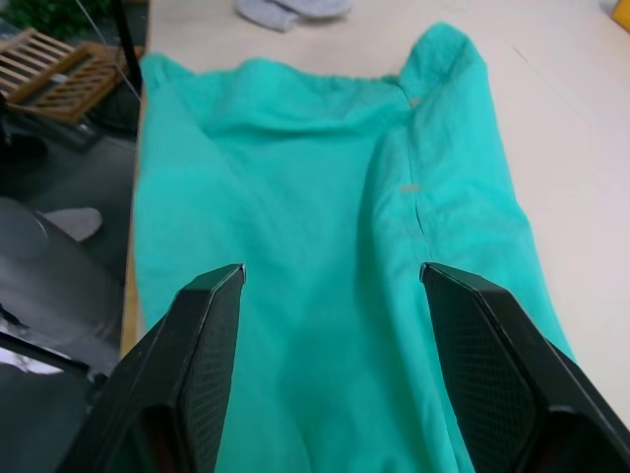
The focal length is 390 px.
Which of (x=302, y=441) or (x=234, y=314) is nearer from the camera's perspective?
(x=234, y=314)

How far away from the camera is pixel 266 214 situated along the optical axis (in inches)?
8.38

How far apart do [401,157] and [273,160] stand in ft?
0.259

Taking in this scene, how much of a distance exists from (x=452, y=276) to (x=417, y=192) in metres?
0.138

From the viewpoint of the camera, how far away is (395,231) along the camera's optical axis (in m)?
0.203

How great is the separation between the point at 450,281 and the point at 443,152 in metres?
0.164

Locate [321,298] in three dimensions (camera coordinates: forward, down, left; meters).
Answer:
(0.190, 0.032, -0.003)

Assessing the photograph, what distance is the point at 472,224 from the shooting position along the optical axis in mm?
210

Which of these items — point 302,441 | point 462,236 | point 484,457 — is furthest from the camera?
point 462,236

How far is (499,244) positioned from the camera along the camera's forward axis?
0.204 meters

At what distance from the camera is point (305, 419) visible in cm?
15.5

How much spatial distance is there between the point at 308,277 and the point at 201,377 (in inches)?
5.19

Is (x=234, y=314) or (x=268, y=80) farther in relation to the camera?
(x=268, y=80)

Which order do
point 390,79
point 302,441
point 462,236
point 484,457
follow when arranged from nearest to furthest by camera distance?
point 484,457, point 302,441, point 462,236, point 390,79

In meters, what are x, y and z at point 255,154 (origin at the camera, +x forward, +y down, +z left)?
(0.242, -0.050, 0.037)

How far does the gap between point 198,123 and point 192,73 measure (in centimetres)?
5.5

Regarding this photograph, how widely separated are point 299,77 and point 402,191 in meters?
0.134

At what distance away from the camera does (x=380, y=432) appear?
0.492 feet

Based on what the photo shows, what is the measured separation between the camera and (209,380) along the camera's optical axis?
0.227 ft

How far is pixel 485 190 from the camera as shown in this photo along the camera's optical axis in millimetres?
222

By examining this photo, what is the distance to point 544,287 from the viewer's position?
0.643ft

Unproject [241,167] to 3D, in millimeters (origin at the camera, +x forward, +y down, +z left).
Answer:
(233, -40, 44)
